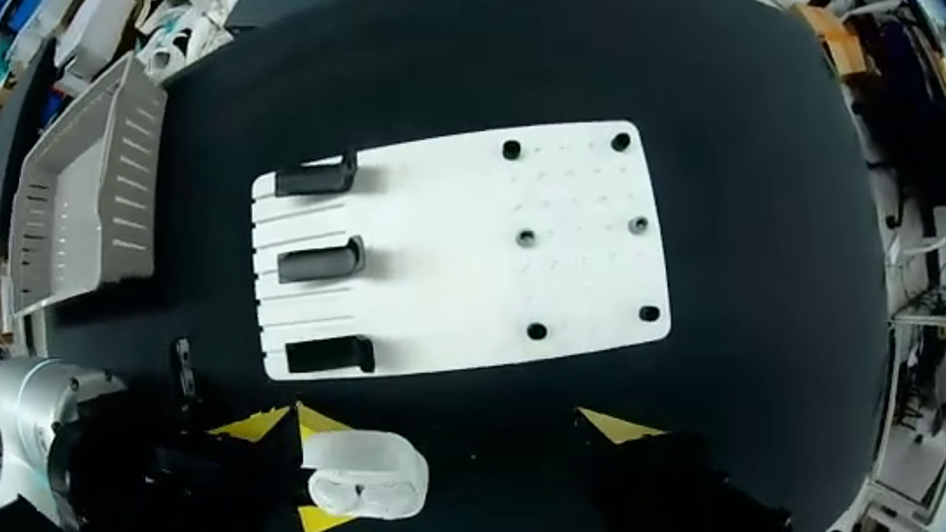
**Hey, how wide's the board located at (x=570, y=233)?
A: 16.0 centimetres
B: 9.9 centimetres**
A

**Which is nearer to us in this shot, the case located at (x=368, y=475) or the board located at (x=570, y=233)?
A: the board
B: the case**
B

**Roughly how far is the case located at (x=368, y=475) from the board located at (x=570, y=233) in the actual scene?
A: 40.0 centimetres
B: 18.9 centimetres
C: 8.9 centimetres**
B

